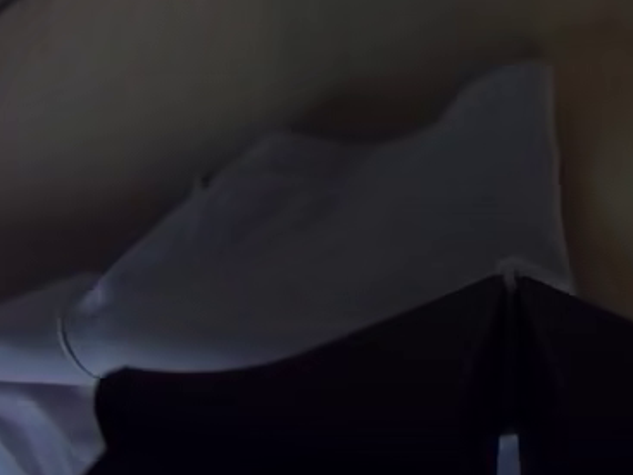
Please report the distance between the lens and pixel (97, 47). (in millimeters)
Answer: 290 mm.
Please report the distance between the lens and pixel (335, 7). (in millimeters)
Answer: 217 mm.
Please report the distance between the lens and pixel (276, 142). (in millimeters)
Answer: 230 mm.
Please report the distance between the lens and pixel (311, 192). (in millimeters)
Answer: 207 mm.
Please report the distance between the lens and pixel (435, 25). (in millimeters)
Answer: 198 mm.
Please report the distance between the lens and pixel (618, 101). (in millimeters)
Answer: 169 mm.
